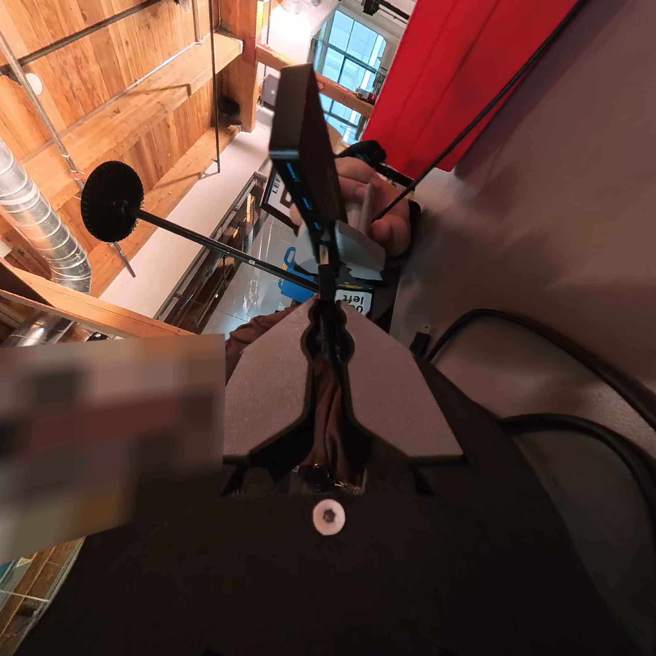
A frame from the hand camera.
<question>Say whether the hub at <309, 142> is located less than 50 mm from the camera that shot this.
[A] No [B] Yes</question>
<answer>A</answer>
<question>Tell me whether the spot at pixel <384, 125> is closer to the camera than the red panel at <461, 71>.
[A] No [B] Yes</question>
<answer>A</answer>
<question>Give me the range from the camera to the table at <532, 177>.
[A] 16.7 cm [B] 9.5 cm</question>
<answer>A</answer>
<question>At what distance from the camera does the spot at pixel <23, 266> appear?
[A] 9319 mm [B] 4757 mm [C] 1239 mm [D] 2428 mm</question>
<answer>D</answer>
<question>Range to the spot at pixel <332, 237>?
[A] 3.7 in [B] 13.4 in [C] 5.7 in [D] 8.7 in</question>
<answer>C</answer>
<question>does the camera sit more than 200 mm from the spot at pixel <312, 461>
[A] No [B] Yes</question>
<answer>B</answer>
